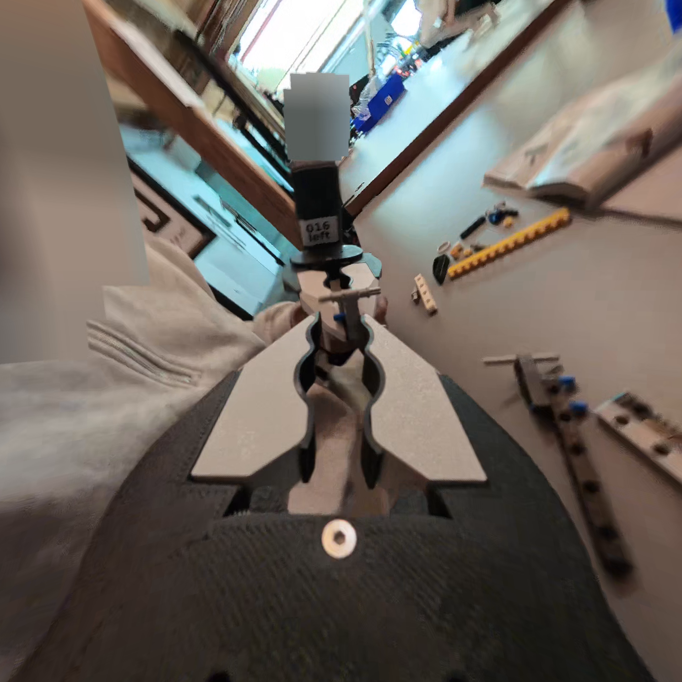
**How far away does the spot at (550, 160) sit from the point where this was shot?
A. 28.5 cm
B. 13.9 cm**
A.

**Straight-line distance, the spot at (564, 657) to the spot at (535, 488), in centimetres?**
2.8 cm.

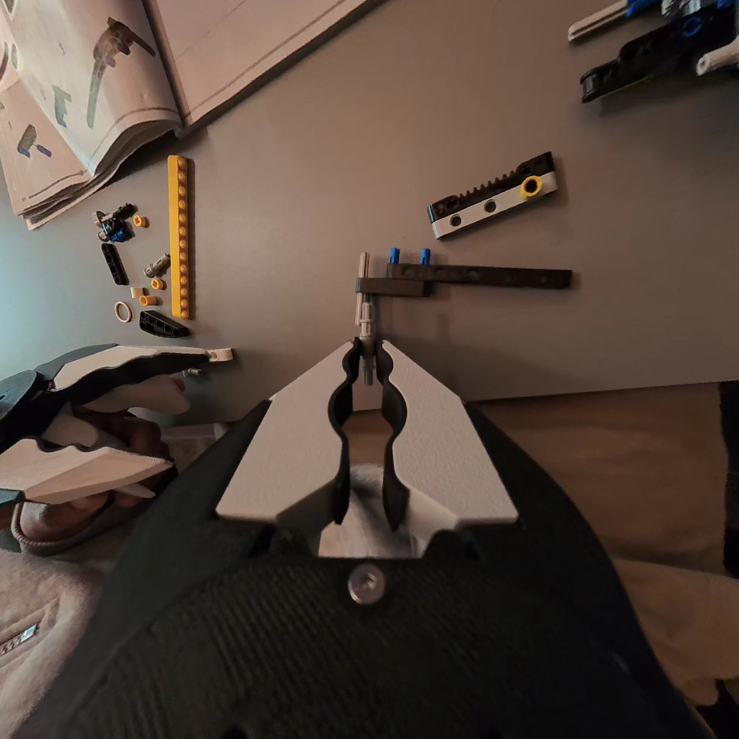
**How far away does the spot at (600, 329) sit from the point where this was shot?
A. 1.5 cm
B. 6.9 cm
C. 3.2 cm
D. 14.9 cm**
D.

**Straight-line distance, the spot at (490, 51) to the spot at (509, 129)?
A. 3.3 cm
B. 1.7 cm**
A.

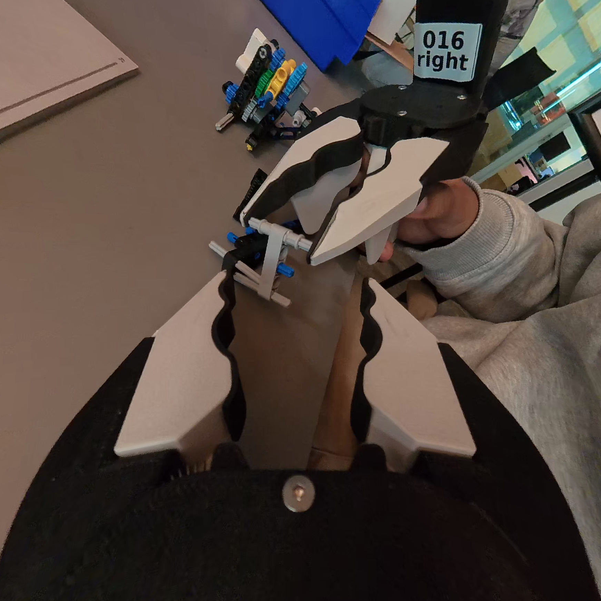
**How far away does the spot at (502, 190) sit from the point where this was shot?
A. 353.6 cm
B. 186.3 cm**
A.

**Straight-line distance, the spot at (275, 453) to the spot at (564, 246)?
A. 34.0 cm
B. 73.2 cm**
A.

